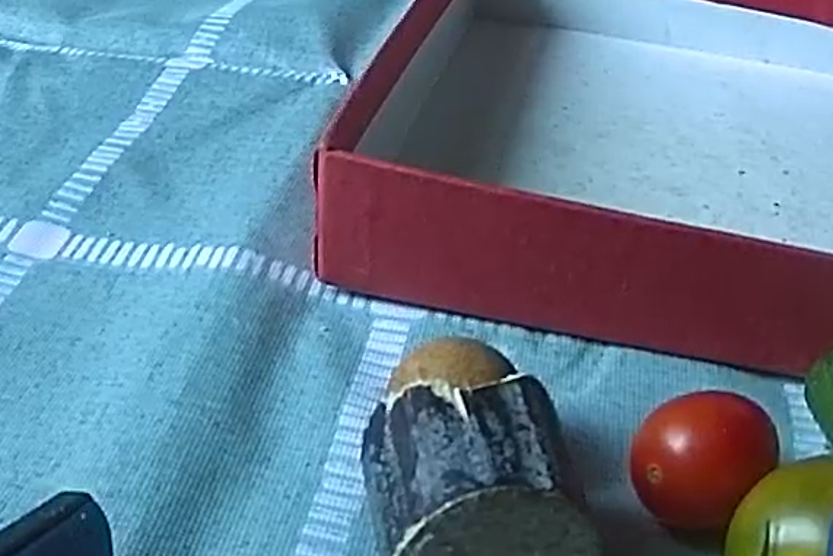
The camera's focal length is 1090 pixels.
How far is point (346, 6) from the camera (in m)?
0.380
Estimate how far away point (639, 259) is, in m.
0.214
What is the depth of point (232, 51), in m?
0.338
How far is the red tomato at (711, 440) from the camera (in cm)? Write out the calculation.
True size ≈ 2.6 cm
Endpoints: (651, 512), (747, 398)
Apparent size = √((747 − 651)² + (512 − 398)²) = 149 px
Depth = focal length × true size ÷ apparent size = 1090 × 2.6 ÷ 149 = 19.0 cm
